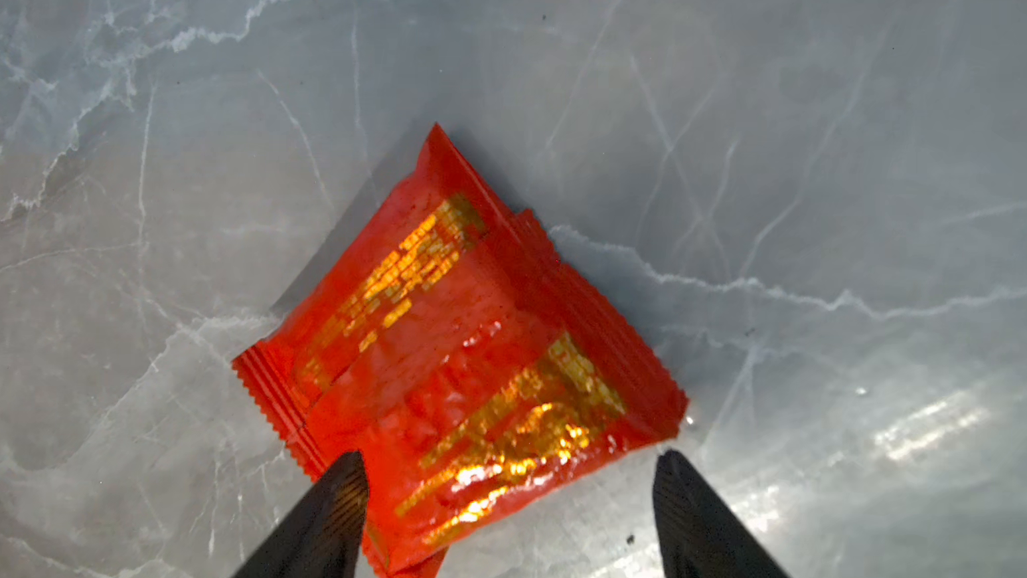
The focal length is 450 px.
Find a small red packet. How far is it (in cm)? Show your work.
Position in the image: (455, 360)
Endpoints: (358, 237), (538, 497)
Size in pixels = √((538 − 358)² + (497 − 237)²) = 316 px
Actual size ≈ 7.1 cm
Depth = focal length × actual size / size in pixels = 450 × 7.1 / 316 = 10.1 cm
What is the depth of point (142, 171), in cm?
15.6
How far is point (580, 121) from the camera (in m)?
0.107
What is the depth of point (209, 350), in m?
0.158
